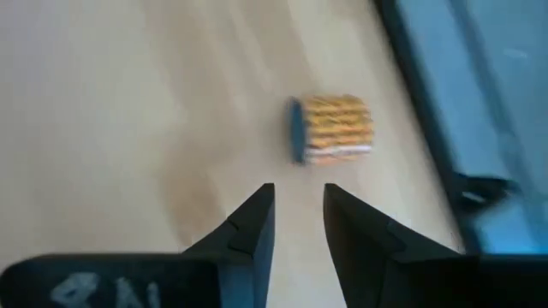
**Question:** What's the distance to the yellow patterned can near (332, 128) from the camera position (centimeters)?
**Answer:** approx. 23.7 centimetres

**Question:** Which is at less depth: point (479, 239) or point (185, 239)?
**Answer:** point (185, 239)

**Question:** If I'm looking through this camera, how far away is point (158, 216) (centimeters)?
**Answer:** approx. 25.1 centimetres

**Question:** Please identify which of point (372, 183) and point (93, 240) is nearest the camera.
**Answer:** point (93, 240)

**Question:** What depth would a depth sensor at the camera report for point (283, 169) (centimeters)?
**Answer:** approx. 28.4 centimetres

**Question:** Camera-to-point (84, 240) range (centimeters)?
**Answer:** approx. 23.4 centimetres

